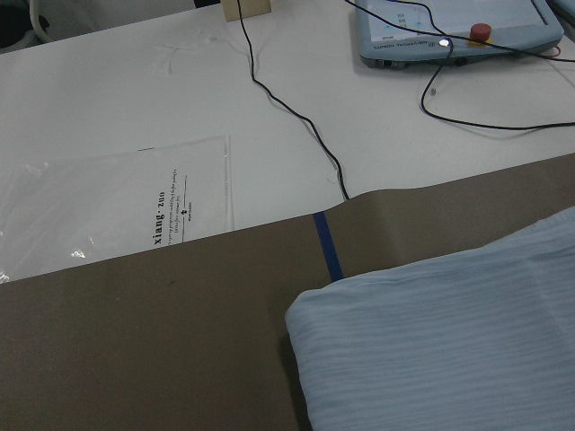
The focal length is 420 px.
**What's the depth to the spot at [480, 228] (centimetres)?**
34 centimetres

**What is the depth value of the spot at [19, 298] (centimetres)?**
36 centimetres

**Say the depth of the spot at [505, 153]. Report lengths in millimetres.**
527 millimetres

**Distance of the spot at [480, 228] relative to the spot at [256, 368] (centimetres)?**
21 centimetres

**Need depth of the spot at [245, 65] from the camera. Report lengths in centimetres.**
72 centimetres

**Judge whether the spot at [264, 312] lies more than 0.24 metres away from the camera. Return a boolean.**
True

